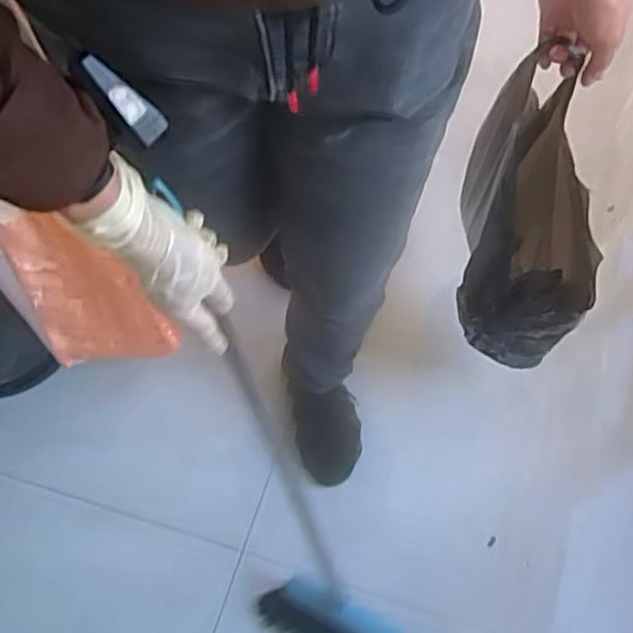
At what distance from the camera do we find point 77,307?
0.967 m

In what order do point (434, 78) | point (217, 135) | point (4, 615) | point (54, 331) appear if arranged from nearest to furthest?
point (434, 78), point (217, 135), point (54, 331), point (4, 615)

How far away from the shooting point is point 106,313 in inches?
38.71

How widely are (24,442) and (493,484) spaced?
2.463 ft

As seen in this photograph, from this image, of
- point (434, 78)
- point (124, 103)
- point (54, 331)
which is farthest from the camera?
point (54, 331)

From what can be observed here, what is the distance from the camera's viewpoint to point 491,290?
886 mm

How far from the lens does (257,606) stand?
3.421 ft

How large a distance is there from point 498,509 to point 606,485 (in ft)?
0.577

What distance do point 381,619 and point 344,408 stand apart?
30.8 centimetres

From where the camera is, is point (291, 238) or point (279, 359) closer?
point (291, 238)

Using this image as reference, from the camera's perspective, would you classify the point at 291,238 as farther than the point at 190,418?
No

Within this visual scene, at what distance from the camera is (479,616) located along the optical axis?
103.3cm

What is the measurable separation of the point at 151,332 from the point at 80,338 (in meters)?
0.094

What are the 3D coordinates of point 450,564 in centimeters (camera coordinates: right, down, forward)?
(19.6, 36.4, 106.0)

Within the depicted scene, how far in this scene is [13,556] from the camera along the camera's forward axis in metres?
1.143

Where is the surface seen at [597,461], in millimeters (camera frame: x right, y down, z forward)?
(436, 224, 1110)

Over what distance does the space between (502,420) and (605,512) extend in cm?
20.4

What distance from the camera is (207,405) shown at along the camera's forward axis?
1.192 metres

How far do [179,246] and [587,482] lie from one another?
2.710 ft

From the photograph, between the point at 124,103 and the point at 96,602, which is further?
the point at 96,602

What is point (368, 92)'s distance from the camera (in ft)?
1.677

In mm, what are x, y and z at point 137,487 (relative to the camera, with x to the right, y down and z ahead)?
(-281, 270, 1175)

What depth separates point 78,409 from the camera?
1.232 m
